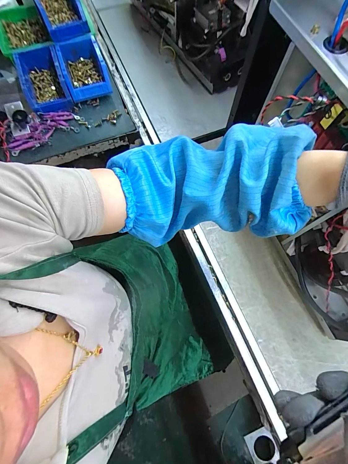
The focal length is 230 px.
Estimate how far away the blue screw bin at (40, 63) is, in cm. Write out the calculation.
Edge pixels: (32, 49), (54, 111)
True span ≈ 17.4 cm
Span in pixels = sqrt((54 - 32)^2 + (111 - 49)^2) = 66 px
Distance from the camera = focal length * true span / span in pixels = 230 * 17.4 / 66 = 60.6 cm
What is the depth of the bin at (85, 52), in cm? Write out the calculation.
Edge pixels: (74, 38), (92, 99)
True span ≈ 16.9 cm
Span in pixels = sqrt((92 - 74)^2 + (99 - 38)^2) = 64 px
Distance from the camera = focal length * true span / span in pixels = 230 * 16.9 / 64 = 60.7 cm
